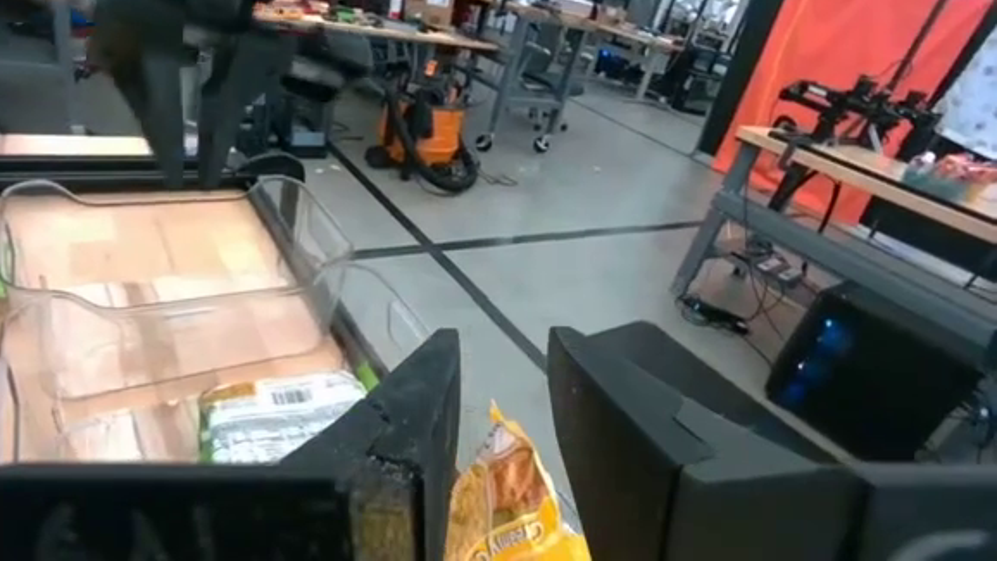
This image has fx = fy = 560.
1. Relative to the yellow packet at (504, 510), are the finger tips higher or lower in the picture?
higher
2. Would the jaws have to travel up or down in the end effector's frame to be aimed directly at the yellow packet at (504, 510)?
down
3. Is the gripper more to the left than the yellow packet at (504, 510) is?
yes
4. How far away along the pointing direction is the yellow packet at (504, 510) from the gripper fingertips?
13.0 cm
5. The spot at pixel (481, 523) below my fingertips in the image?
yes
